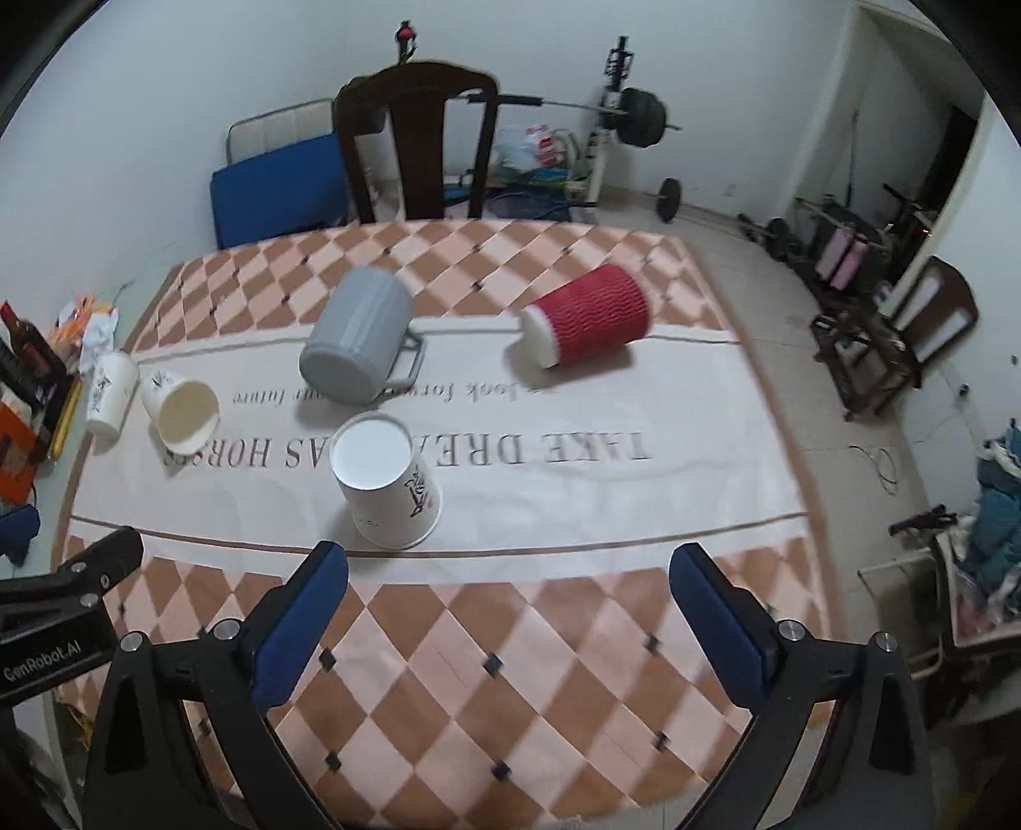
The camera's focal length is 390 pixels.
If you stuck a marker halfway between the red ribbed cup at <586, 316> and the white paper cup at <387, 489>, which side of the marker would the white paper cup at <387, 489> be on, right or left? Left
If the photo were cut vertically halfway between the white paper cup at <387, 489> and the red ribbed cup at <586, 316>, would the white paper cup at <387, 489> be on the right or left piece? Left
